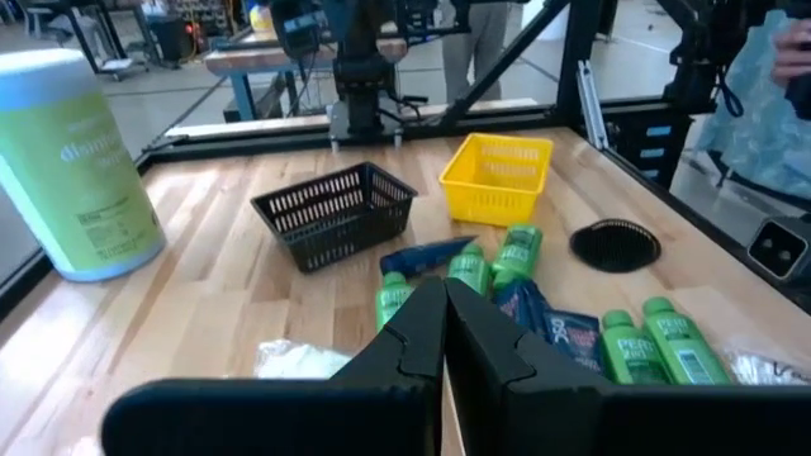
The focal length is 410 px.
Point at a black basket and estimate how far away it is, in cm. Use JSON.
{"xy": [352, 194], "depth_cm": 52.2}
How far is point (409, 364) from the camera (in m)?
0.062
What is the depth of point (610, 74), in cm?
325.6
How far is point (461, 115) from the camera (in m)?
0.708
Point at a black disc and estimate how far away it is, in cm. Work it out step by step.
Location: (615, 246)
Opposite edges: (570, 245), (660, 245)
Size in the image = 660 - 570 = 90 px
Actual size ≈ 9.3 cm
Distance = focal length · actual size / size in the image = 410 · 9.3 / 90 = 42.4 cm
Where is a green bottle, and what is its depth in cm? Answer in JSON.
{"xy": [693, 366], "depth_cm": 27.8}
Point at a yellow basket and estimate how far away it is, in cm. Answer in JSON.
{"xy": [494, 175], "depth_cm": 57.7}
